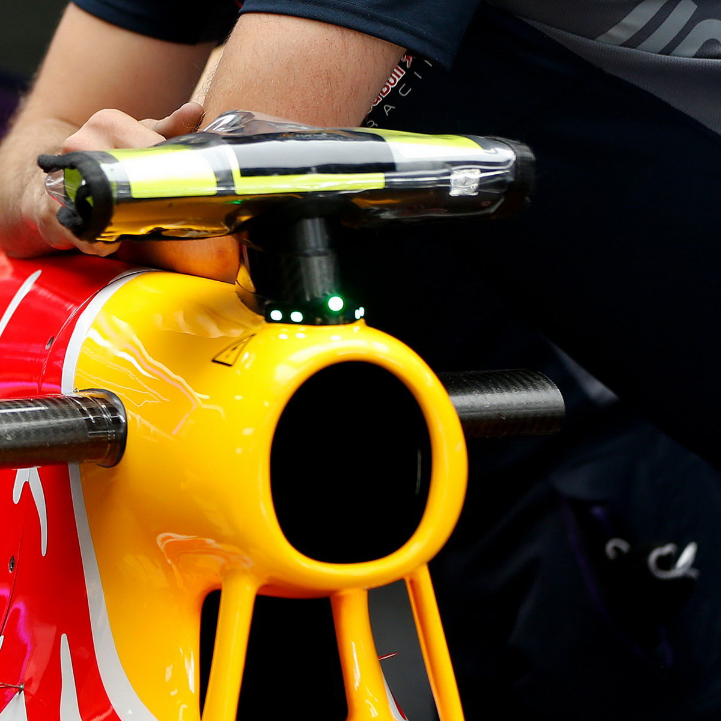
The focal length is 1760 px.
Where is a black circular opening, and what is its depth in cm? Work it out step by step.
Pixel: (351, 464)
Opposite edges: (342, 561), (360, 362)
Apparent size = sqrt((360 - 342)**2 + (561 - 362)**2) = 200 px
Real size ~ 19.0 cm
Distance = focal length * real size / apparent size = 1760 * 19.0 / 200 = 167.2 cm
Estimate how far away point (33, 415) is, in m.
1.675
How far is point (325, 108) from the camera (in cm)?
196.0
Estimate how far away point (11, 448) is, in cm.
165.6
